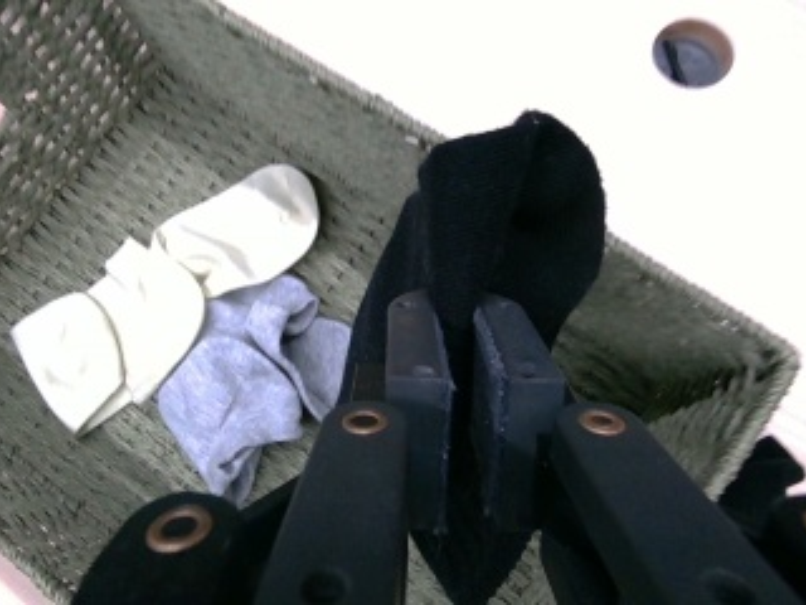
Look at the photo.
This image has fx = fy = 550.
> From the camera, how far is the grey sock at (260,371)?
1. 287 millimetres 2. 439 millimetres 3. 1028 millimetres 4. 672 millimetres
1.
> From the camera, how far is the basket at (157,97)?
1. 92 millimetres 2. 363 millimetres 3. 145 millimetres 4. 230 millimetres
2.
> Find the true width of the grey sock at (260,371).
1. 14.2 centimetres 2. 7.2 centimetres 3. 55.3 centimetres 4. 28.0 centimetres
2.
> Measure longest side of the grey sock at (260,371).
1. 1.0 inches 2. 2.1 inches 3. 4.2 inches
3.
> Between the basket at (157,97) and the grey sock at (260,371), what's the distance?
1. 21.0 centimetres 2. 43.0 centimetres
1.
